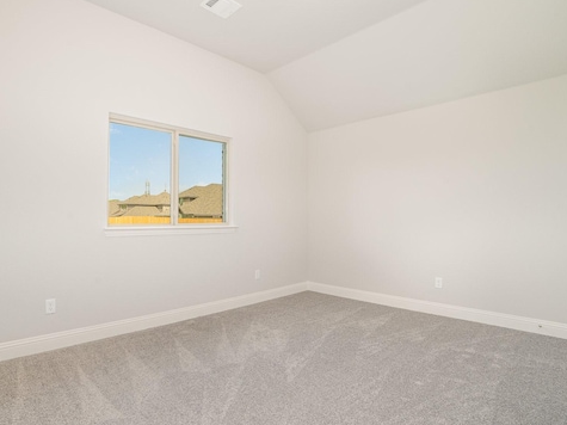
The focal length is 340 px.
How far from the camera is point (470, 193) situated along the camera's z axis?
3788mm

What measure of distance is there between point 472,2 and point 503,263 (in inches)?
92.4

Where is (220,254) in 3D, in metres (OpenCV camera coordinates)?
(-0.74, 0.49, 3.88)

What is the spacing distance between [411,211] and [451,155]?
2.42 ft

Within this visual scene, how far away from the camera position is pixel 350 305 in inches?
168

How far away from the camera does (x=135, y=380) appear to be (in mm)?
2119

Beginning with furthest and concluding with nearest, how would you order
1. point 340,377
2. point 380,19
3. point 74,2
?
point 380,19
point 74,2
point 340,377

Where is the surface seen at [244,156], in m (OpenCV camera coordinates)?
(-0.50, -0.68, 4.20)

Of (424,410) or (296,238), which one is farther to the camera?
(296,238)

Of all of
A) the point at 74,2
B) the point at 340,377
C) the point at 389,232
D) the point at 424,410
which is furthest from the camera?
the point at 389,232

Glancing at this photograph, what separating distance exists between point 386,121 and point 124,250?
3391mm

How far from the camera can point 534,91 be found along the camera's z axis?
346 centimetres

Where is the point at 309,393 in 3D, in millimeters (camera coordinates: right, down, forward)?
(150, 1091, 2071)

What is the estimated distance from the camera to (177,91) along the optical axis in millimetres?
3479

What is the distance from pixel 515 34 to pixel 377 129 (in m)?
1.62

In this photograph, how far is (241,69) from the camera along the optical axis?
164 inches

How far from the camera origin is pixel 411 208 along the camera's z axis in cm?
421

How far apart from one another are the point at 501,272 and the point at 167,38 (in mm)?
4029

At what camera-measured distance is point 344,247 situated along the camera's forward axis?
187 inches

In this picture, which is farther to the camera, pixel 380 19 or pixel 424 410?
pixel 380 19

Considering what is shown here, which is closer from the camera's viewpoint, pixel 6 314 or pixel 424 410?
pixel 424 410

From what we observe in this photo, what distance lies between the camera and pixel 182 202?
3696mm

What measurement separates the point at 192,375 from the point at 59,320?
51.1 inches
